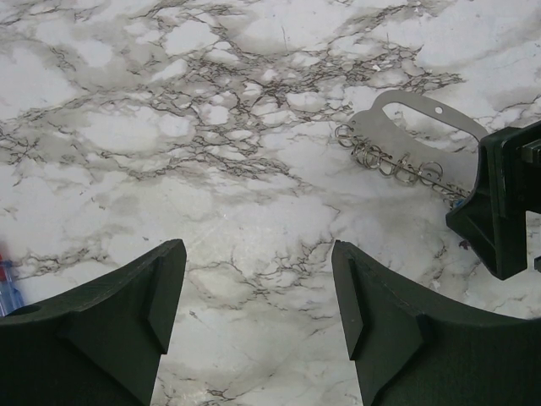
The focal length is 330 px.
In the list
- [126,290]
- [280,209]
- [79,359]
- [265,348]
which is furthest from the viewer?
[280,209]

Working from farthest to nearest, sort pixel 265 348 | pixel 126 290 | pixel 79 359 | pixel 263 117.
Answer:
1. pixel 263 117
2. pixel 265 348
3. pixel 126 290
4. pixel 79 359

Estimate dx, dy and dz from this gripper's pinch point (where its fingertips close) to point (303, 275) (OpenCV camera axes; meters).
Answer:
(0.034, 0.043, 0.151)

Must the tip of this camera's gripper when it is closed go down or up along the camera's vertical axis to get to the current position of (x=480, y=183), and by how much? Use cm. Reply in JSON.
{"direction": "up", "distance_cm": 3.4}

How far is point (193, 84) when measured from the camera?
344 millimetres

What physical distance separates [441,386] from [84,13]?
46.3cm

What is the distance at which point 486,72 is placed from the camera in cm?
34.1

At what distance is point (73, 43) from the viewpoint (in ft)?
1.172

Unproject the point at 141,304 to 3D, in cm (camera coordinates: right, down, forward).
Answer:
(-4.0, 3.0, 10.1)

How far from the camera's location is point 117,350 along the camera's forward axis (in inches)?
3.39

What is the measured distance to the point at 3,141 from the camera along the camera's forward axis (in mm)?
334

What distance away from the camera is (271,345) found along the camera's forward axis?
28.8cm

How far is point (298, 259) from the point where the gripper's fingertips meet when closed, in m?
0.160

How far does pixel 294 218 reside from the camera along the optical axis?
0.312m

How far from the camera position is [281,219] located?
312mm

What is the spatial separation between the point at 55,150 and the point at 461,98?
1.362 feet

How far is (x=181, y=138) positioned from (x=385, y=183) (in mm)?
206

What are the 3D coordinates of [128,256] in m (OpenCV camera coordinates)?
(-0.134, 0.046, 0.307)

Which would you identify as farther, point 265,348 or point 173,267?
point 265,348

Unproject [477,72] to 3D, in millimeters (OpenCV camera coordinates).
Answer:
(212, -140, 341)

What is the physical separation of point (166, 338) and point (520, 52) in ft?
1.405

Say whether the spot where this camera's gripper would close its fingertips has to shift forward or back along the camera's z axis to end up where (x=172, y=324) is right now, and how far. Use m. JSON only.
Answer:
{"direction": "back", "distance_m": 0.019}

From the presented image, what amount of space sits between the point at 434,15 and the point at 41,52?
1.408ft

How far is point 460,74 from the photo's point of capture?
34.1cm

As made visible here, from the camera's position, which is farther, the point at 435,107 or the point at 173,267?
the point at 435,107

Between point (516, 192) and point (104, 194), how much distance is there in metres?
0.332
